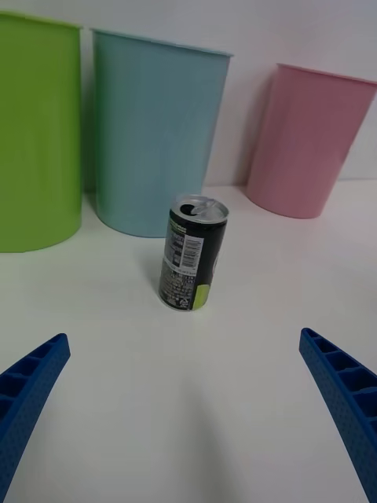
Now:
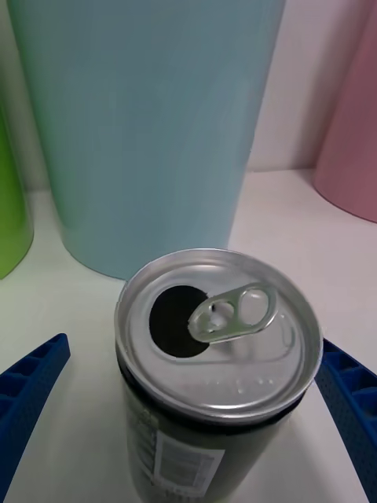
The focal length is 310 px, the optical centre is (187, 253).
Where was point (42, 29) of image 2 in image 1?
[119, 114]
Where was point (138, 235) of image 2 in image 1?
[151, 209]
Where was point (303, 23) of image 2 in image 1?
[233, 101]
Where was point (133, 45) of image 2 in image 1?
[159, 123]
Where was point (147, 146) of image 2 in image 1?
[160, 163]
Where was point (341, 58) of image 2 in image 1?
[256, 120]
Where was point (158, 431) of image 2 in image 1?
[185, 235]
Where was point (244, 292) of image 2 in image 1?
[206, 202]
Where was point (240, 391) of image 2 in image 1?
[207, 219]
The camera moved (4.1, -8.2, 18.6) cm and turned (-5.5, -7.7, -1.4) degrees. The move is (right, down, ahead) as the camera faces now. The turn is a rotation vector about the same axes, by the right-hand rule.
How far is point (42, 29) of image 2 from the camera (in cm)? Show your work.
Same point in image 1: (119, 114)
Lens distortion: small
With the camera's turn undone = (119, 114) rotated by (5.5, 7.7, 1.4) degrees = (163, 79)
Shift in x = 163 - 42 = 121 px
Pixels from centre = 163 - 187 = -24 px
Depth = (focal length * move right - pixels from centre * move ahead) / shift = (310 * 4.1 - (-24) * 18.6) / 121 = (1271 - (-446.4)) / 121 = 1717.4 / 121 = 14.2 cm
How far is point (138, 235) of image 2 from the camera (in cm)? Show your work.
Same point in image 1: (151, 209)
Lens distortion: small
With the camera's turn undone = (151, 209) rotated by (5.5, 7.7, 1.4) degrees = (194, 178)
Shift in y = 178 - 235 = -57 px
Pixels from centre = 178 - 253 = -75 px
Depth = (focal length * move down - pixels from centre * move ahead) / shift = (310 * (-8.2) - (-75) * 18.6) / (-57) = (-2542 - (-1395)) / (-57) = -1147 / (-57) = 20.1 cm
